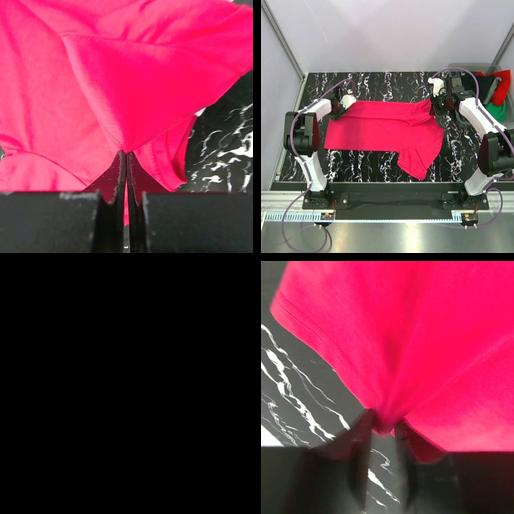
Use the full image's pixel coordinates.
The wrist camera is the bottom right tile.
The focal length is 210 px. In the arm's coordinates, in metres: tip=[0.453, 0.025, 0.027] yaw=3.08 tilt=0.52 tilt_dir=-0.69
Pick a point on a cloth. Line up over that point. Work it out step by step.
Cloth: at (427, 340)
Spot straight below the gripper: (383, 416)
Offset right in the image ≈ 0.024 m
Offset up in the image ≈ 0.058 m
Image right, in the arm's axes = (cos(yaw), sin(yaw)) = (cos(3.08), sin(3.08)) = (-0.998, 0.062)
Image up, in the arm's axes = (-sin(yaw), cos(yaw)) = (-0.062, -0.998)
Move = offset right × image right + offset up × image up = 0.024 × (-0.998, 0.062) + 0.058 × (-0.062, -0.998) = (-0.028, -0.056) m
Target = tip + move = (0.453, 0.025) + (-0.028, -0.056) = (0.425, -0.031) m
Length of the move = √((-0.028)² + (-0.056)²) = 0.063 m
Lined up before the move (within 0.02 m)? 0.063 ≥ 0.02, so no
